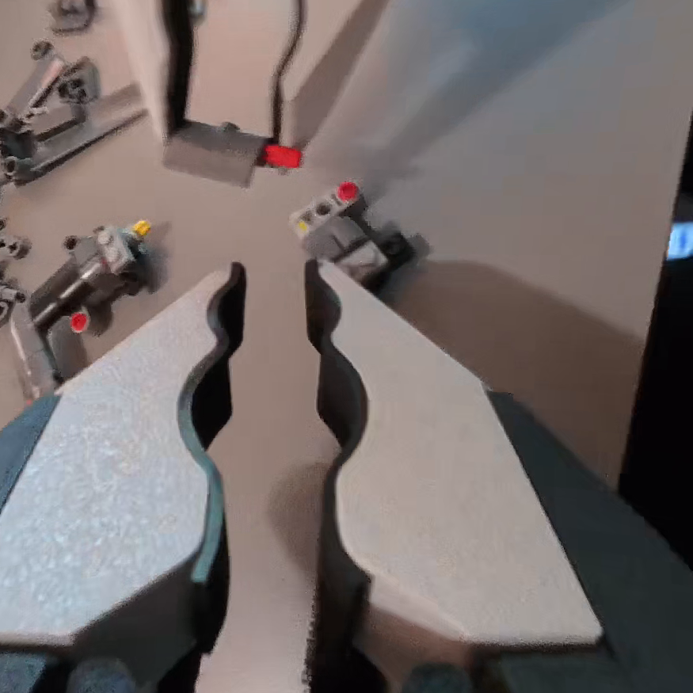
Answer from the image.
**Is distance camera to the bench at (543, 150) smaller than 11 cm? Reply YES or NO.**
NO

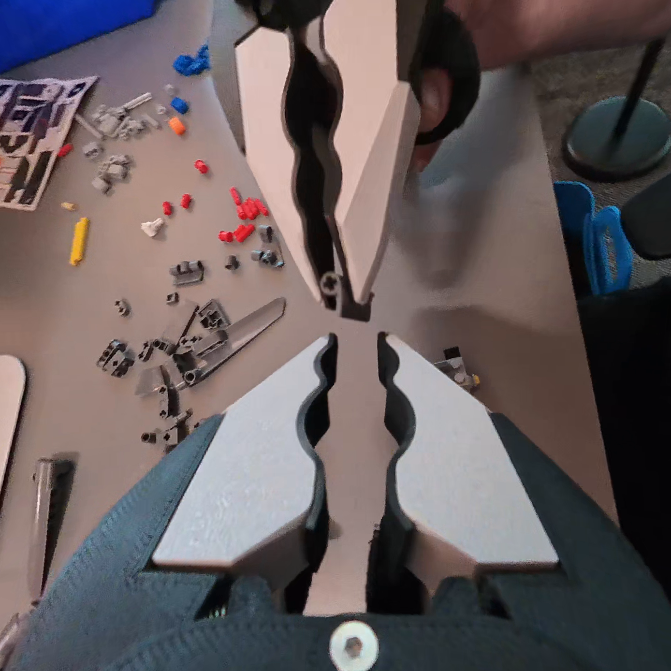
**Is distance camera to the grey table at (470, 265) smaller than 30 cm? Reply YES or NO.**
YES

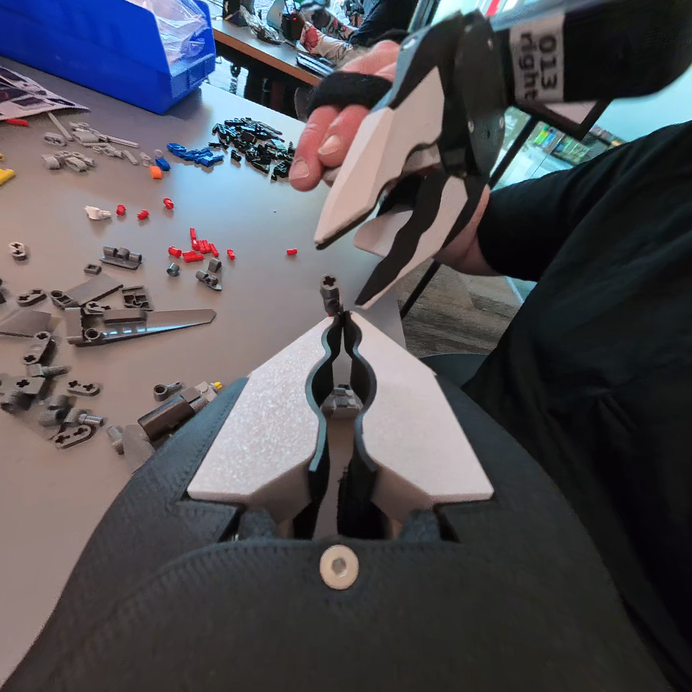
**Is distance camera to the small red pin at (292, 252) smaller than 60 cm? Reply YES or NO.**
YES

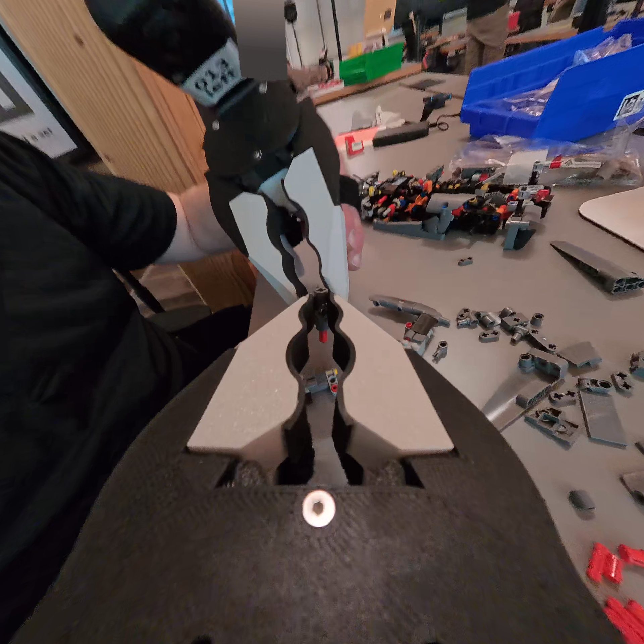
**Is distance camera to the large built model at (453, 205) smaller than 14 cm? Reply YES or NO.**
NO

